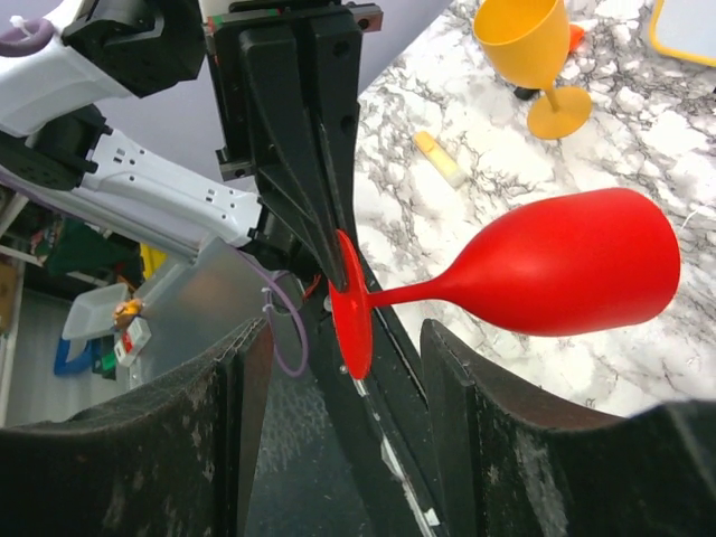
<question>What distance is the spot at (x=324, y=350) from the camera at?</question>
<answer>61.8 centimeters</answer>
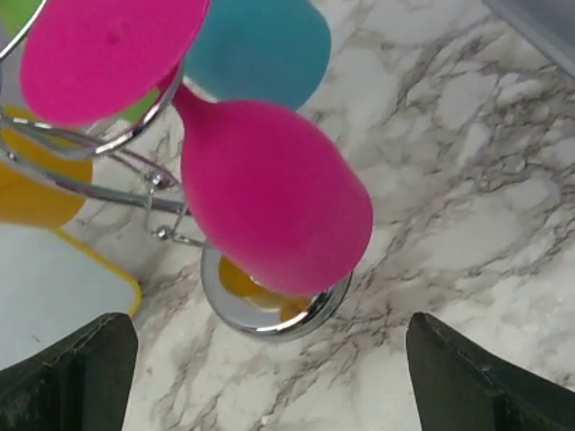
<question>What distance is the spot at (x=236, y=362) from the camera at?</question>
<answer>49.8 centimeters</answer>
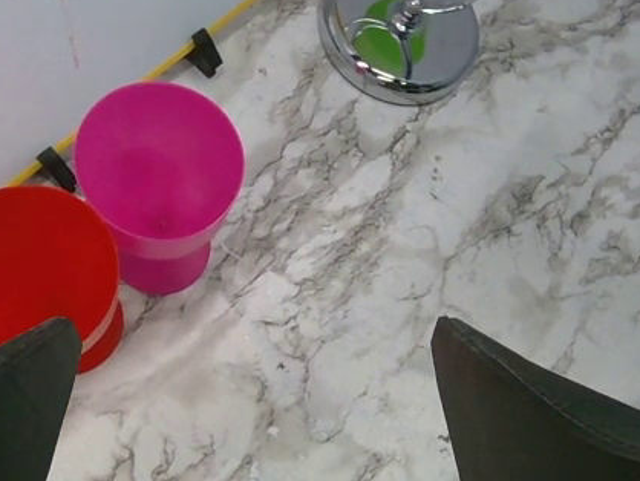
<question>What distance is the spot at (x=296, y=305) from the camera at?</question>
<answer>45.9 centimeters</answer>
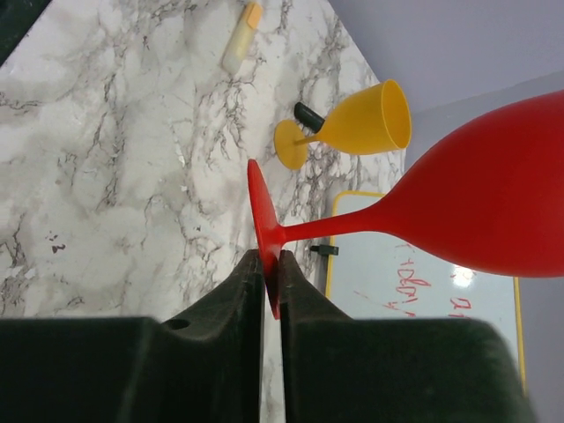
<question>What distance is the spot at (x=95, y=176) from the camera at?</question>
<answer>30.2 centimeters</answer>
